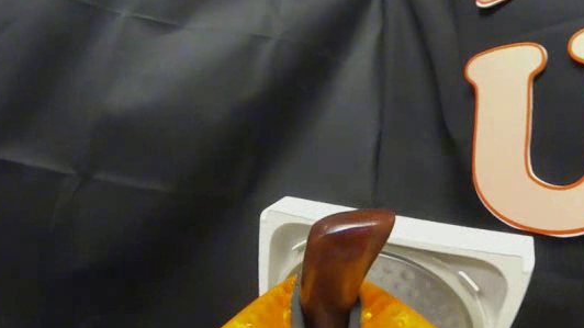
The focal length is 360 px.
**Question:** the depth at pixel (x=298, y=212)?
**Answer:** approximately 10.4 in

**Question:** 20 in — is pixel (x=289, y=36) closer than that to the camera? Yes or no?
**Answer:** no

**Question:** distance pixel (x=289, y=36) and pixel (x=436, y=2)
**Answer:** approximately 13.5 in

**Question:** camera to pixel (x=100, y=153) distance pls
**Answer:** approximately 24.7 in

**Question:** From where this photo was taken, how far away is pixel (x=397, y=157)?
**Answer:** approximately 27.9 in

